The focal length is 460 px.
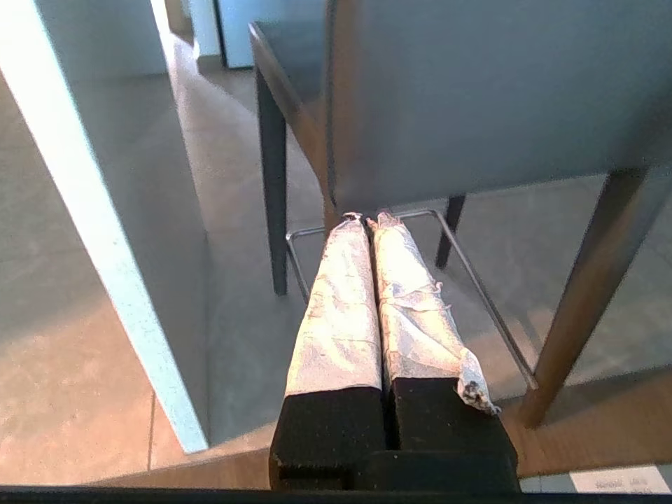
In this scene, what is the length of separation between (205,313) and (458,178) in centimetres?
73.3

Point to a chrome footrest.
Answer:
(477, 281)

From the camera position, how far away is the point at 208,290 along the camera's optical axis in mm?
1055

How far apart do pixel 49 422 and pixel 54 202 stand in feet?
2.505

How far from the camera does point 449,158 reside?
0.369m

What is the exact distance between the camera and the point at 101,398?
84.0cm

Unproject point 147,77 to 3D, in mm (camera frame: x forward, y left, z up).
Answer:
(679, 285, 264)

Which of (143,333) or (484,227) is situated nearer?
(143,333)

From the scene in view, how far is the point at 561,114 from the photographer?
0.368 m

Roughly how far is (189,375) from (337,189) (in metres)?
0.458

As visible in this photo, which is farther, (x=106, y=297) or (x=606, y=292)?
(x=106, y=297)

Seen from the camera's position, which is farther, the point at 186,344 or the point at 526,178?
the point at 186,344

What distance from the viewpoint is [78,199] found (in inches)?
16.01

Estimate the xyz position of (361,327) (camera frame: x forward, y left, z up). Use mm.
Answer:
(90, -5, -15)

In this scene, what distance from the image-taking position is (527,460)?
77.4 centimetres

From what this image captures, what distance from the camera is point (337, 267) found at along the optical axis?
0.352 feet

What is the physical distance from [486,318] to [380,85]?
0.795m

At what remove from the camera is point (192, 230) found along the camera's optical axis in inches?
37.79

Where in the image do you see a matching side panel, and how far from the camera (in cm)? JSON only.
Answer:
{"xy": [87, 211], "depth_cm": 41.7}
